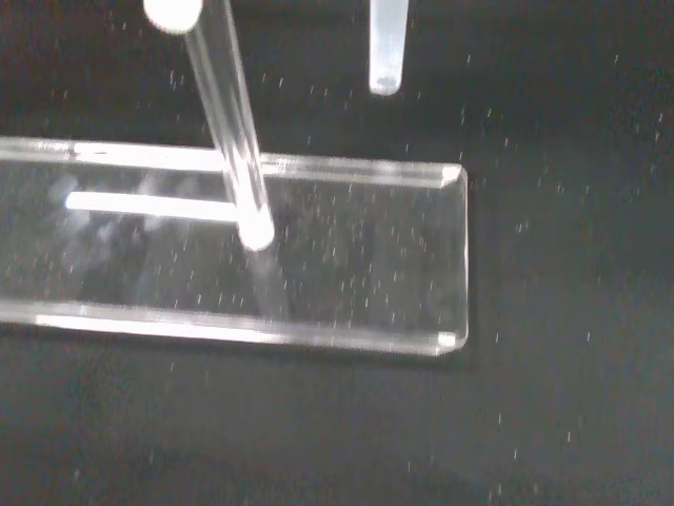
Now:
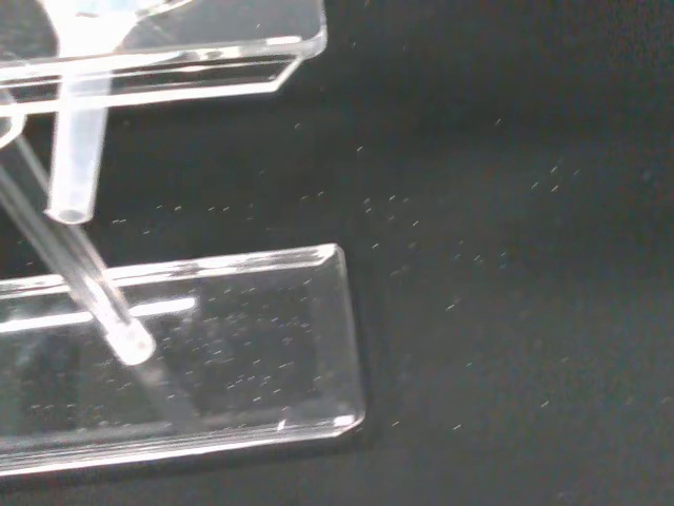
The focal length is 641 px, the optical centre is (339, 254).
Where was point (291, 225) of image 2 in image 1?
[421, 143]
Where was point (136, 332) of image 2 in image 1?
[263, 218]
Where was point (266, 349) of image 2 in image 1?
[381, 257]
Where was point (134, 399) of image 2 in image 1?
[252, 279]
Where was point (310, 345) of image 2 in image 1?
[423, 261]
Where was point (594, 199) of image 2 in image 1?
out of view
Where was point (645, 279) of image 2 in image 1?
out of view
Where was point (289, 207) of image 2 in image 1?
[422, 125]
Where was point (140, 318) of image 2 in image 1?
[266, 207]
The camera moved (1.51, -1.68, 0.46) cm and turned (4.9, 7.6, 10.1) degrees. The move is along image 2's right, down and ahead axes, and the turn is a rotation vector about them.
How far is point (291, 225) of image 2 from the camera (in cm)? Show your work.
In image 1: (421, 143)
Lens distortion: small
With the camera's turn undone = (421, 143) rotated by (-4.9, -7.6, -10.1) degrees = (320, 194)
Disparity in y = 194 - 225 = -31 px
Pixels from centre = 194 - 254 = -60 px
Depth = (focal length × move down - pixels from centre × move ahead) / disparity = (641 × (-1.68) - (-60) × 0.46) / (-31) = (-1076.88 - (-27.6)) / (-31) = -1049.28 / (-31) = 33.8 cm
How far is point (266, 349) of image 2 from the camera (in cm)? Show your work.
In image 1: (381, 257)
Lens distortion: small
With the camera's turn undone = (381, 257) rotated by (-4.9, -7.6, -10.1) degrees = (301, 312)
Disparity in y = 312 - 349 = -37 px
Pixels from centre = 312 - 254 = 58 px
Depth = (focal length × move down - pixels from centre × move ahead) / disparity = (641 × (-1.68) - 58 × 0.46) / (-37) = (-1076.88 - 26.68) / (-37) = -1103.56 / (-37) = 29.8 cm
